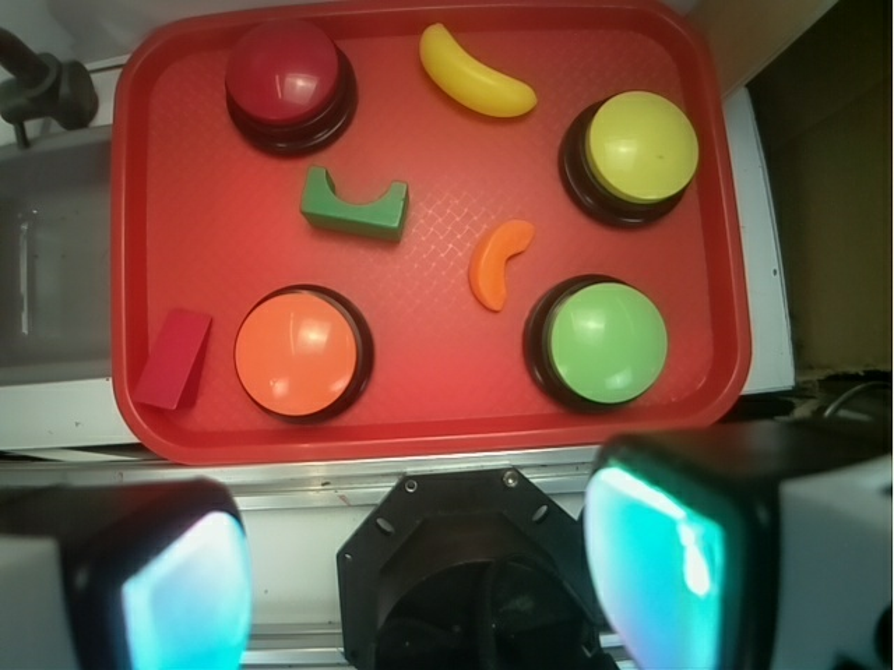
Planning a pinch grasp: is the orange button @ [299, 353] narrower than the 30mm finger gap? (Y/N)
N.
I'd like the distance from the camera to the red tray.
Approximately 292mm.
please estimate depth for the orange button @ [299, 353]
Depth: 263mm.
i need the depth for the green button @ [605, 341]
261mm.
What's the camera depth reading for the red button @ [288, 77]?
Close to 271mm.
